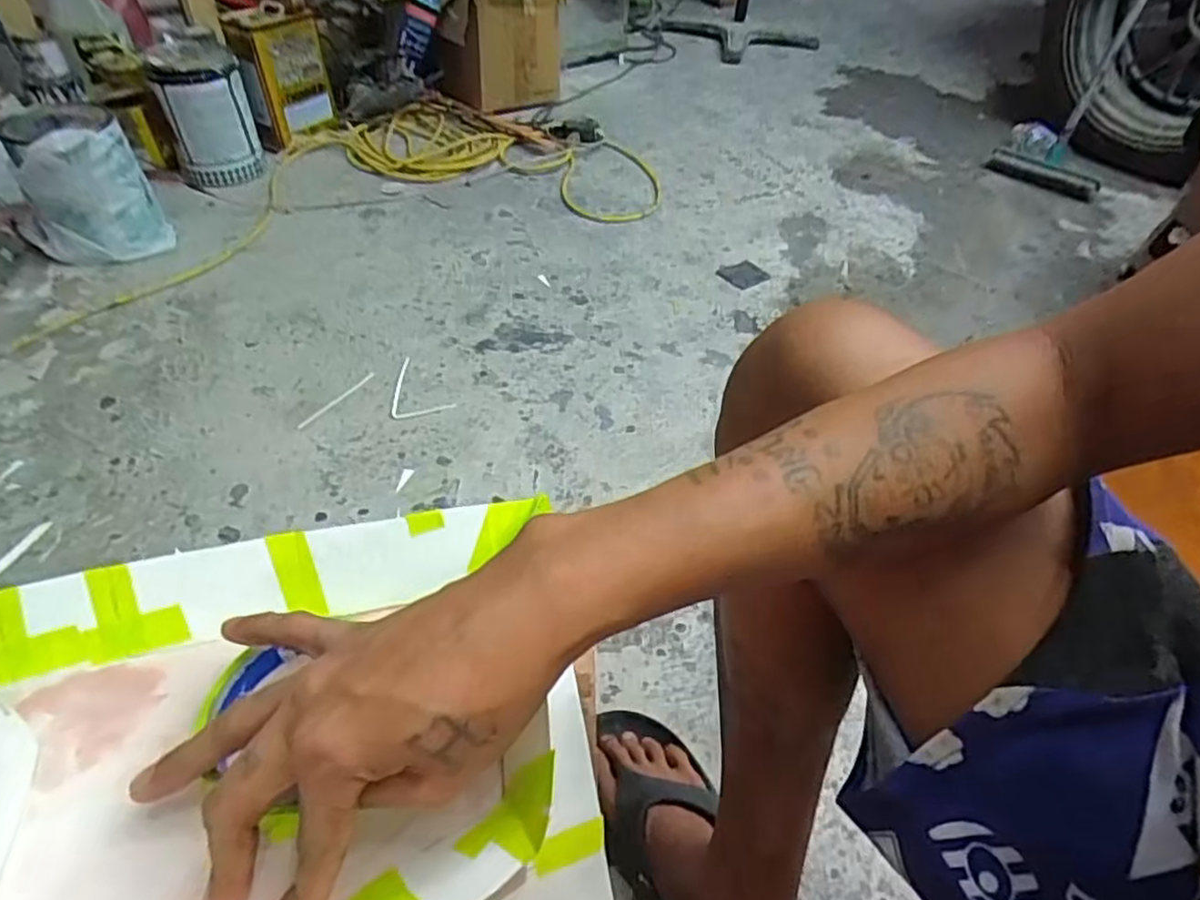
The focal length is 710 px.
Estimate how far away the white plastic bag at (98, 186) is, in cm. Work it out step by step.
Opposite edges: (17, 228), (174, 228)
Physical size ≈ 25.9 cm
Size in pixels = 174 - 17 = 157 px
Distance from the camera = focal length × physical size / size in pixels = 710 × 25.9 / 157 = 117.1 cm
